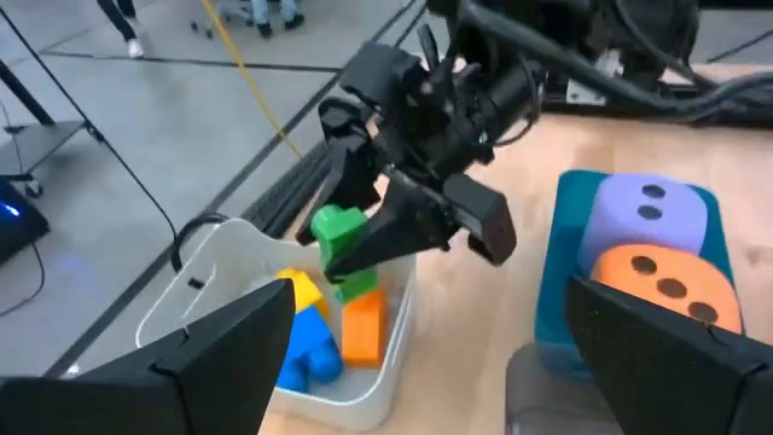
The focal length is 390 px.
Q: Move the orange die at (658, 273), not the camera: which way, horizontally, gets it centred in the image?
A: left
Q: Which lateral direction should the end effector move to line up with the teal bin at (577, 181)?
A: right
Q: In the image, should the teal bin at (577, 181) move up or down to reach the orange die at (658, 273)?
A: down
